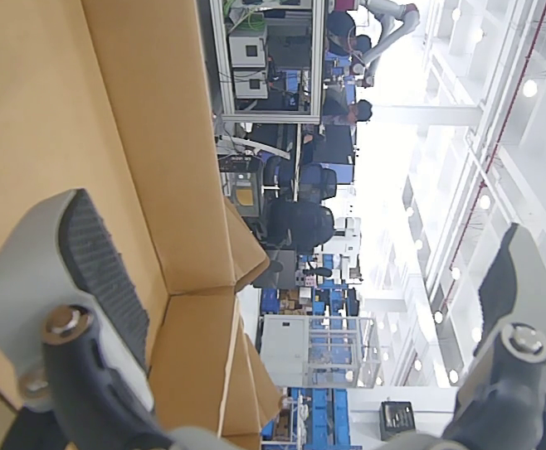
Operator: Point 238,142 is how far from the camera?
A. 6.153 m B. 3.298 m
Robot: B
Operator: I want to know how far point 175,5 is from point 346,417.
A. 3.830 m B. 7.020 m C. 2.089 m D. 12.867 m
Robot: B
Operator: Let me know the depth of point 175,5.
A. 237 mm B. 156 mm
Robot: A
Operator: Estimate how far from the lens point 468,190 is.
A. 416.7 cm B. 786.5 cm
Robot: A
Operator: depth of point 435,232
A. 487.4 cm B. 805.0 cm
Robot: A
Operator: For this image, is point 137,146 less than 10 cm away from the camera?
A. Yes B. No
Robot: B
